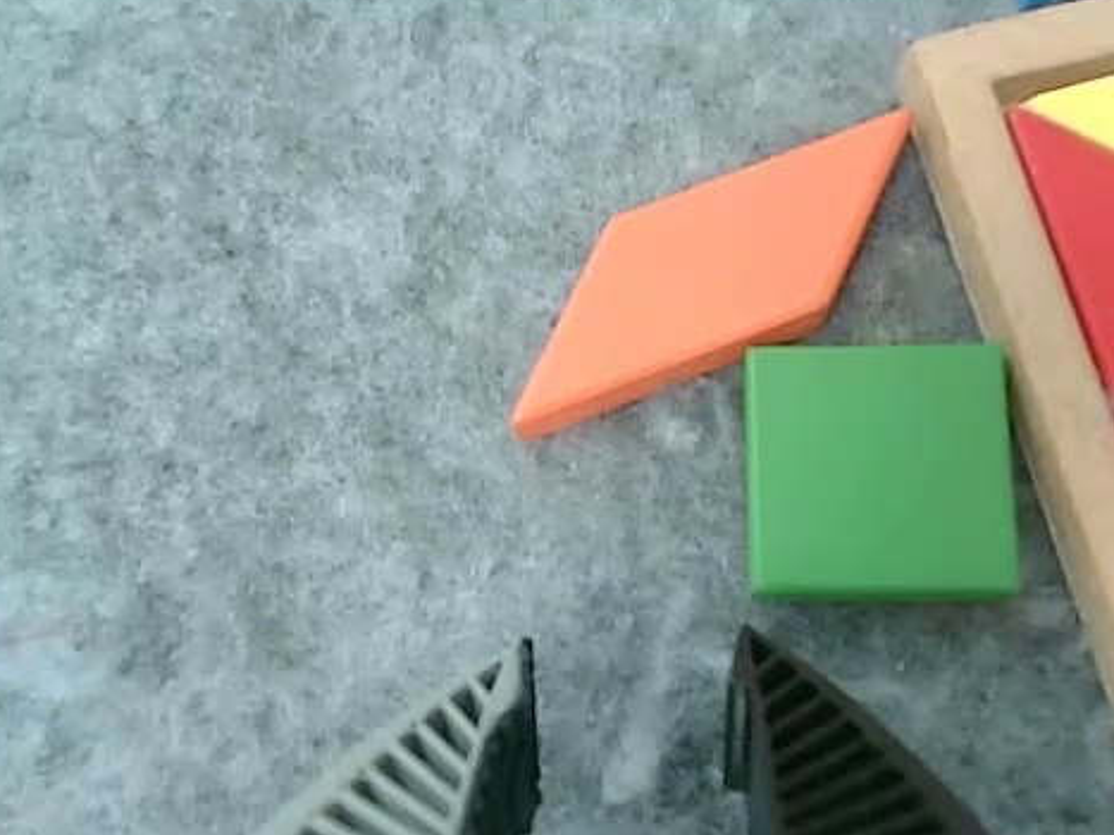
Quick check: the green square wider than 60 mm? no
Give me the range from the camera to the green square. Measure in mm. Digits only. 144
